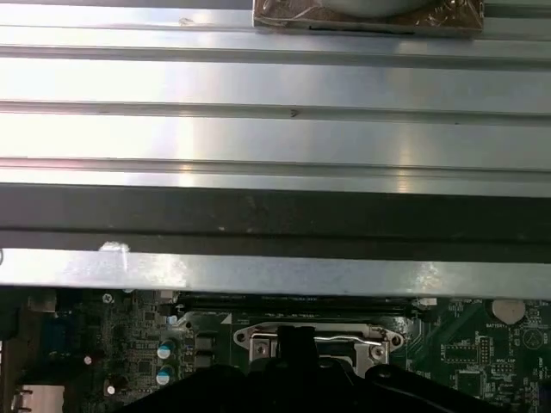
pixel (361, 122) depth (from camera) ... 0.238 m
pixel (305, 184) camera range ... 0.235 m
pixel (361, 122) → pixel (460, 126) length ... 0.070 m
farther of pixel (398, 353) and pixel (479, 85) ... Pixel (479, 85)
